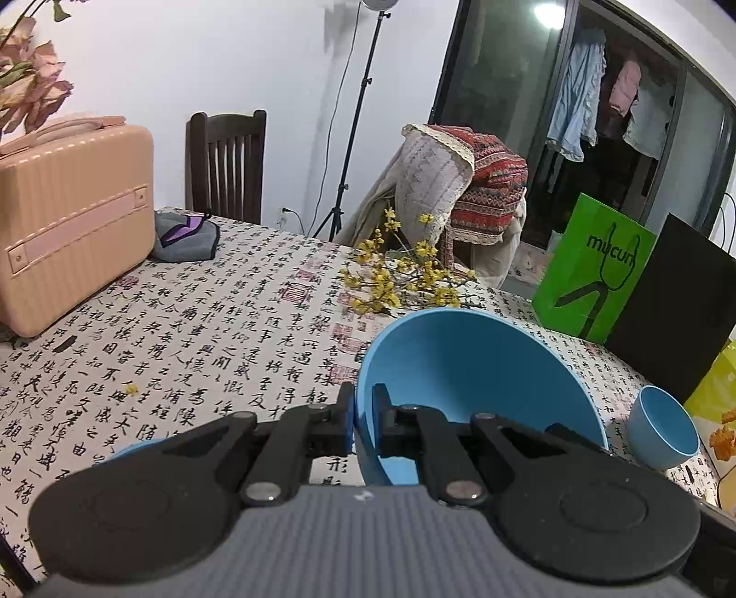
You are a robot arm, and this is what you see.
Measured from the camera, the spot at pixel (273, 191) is 144 cm away.
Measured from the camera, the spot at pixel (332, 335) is 47 cm away.
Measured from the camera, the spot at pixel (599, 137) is 217 cm away.
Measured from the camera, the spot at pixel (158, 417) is 29 cm away.
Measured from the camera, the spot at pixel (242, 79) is 85 cm away.
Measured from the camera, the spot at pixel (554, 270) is 63 cm away.
